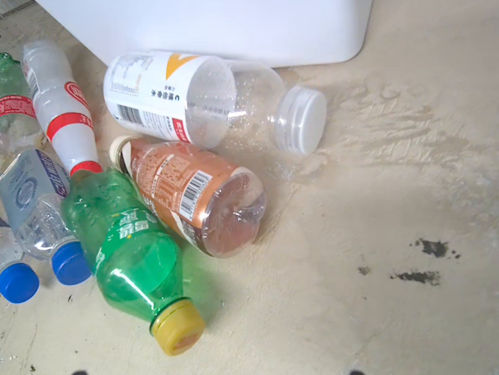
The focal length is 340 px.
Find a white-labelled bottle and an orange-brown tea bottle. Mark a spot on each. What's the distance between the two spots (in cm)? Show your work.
White-labelled bottle: pixel (62, 109), depth ≈ 35.8 cm
Orange-brown tea bottle: pixel (207, 198), depth ≈ 20.0 cm
Difference in the image plane ≈ 18.0 cm
Depth difference = 35.8 − 20.0 = 15.8 cm
Total distance = √(difference in the image plane² + depth difference²) = √(18.0² + 15.8²) = 24.0 cm
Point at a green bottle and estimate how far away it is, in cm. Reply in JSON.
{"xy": [129, 246], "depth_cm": 22.7}
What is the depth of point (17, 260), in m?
0.314
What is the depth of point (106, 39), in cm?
32.8
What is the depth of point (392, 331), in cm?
18.9
